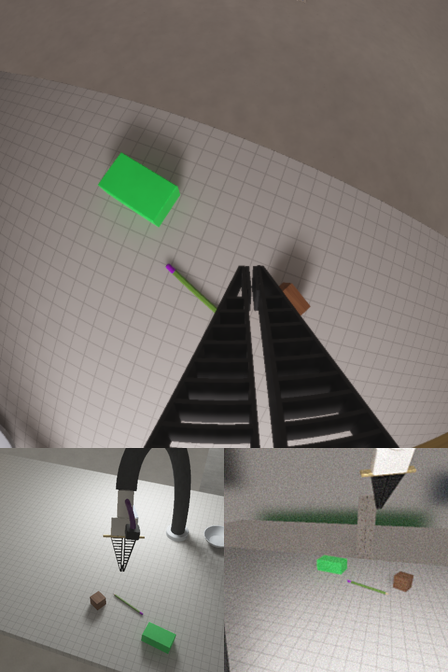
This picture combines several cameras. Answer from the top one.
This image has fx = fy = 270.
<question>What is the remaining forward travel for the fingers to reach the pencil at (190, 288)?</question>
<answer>Looks like 14.8 cm.</answer>
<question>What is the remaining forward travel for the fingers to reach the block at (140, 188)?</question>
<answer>Looks like 19.0 cm.</answer>
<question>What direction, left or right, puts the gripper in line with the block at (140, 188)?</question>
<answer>Left, I think.</answer>
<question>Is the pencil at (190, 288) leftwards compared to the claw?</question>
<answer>yes</answer>
